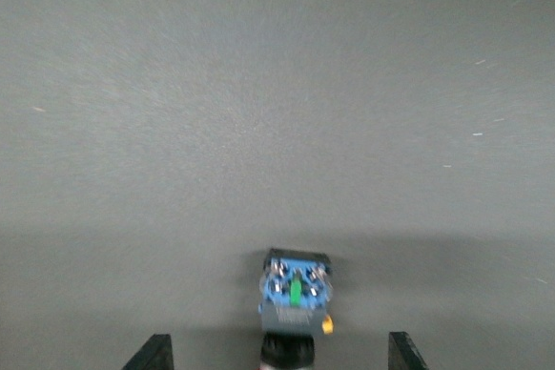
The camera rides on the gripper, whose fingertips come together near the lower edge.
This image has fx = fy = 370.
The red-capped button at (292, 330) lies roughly 26 millimetres from the fingertips.
